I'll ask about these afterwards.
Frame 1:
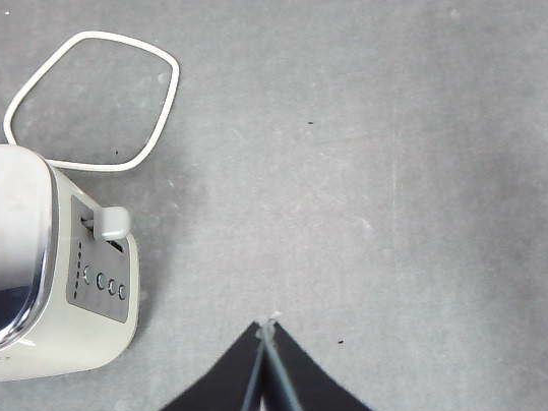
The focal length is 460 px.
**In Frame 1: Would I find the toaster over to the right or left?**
left

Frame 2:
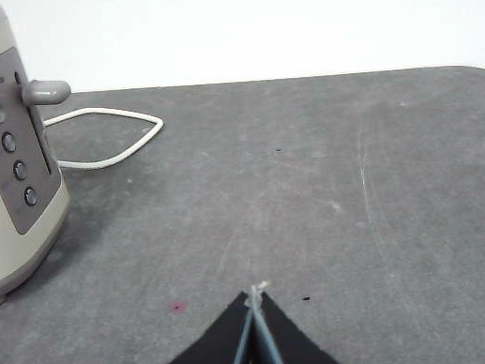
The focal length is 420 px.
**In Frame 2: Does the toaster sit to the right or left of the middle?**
left

